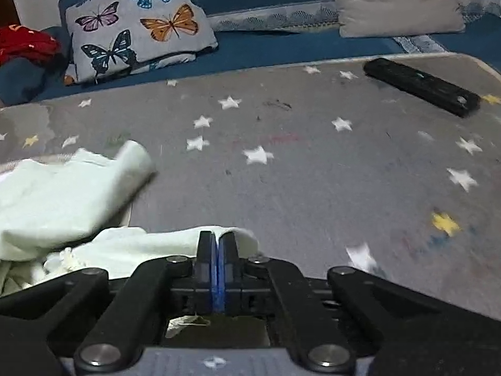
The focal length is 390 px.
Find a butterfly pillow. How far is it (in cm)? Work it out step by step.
Position in the image: (149, 22)
Edge pixels: (72, 57), (196, 1)
Apparent span = sqrt((196 - 72)^2 + (57 - 1)^2) = 136 px
Physical span ≈ 58.8 cm
Distance from the camera = focal length * physical span / apparent span = 390 * 58.8 / 136 = 168.6 cm
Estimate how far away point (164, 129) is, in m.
0.460
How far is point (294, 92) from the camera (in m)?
0.481
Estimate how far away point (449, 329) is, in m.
0.056
